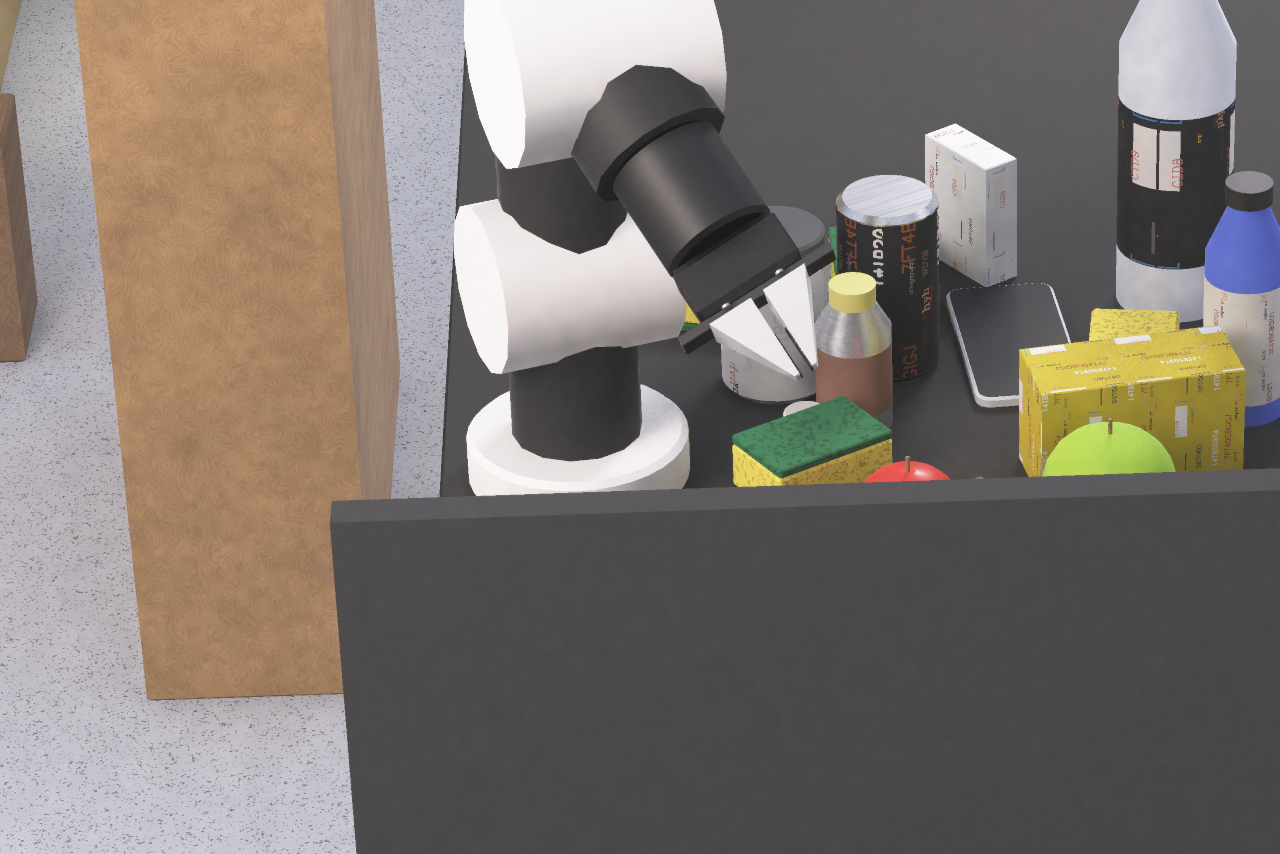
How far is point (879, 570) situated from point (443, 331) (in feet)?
9.21

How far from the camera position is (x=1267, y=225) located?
3.12 meters

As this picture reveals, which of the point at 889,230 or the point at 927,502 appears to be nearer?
the point at 927,502

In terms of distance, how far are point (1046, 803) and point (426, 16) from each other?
345.7 cm

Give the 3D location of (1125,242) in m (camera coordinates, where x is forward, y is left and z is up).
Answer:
(3.285, -0.320, 0.122)

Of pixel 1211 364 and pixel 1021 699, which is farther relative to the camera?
pixel 1211 364

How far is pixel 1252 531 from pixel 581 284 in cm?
74.4

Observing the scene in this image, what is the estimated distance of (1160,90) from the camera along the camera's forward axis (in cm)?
320.8

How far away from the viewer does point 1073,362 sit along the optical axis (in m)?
3.09

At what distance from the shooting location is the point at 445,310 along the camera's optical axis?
204.84 inches

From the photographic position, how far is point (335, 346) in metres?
4.39

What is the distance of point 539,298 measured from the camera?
301.9 centimetres

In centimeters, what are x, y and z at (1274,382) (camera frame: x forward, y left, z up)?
(316.3, -40.3, 2.8)

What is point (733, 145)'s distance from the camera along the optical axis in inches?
139.18

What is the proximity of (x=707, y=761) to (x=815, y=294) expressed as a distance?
791 millimetres

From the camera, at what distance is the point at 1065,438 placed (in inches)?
119.61

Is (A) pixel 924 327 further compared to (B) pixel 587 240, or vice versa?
(A) pixel 924 327

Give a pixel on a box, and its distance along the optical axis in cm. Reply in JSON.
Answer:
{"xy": [1140, 392], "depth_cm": 307.2}
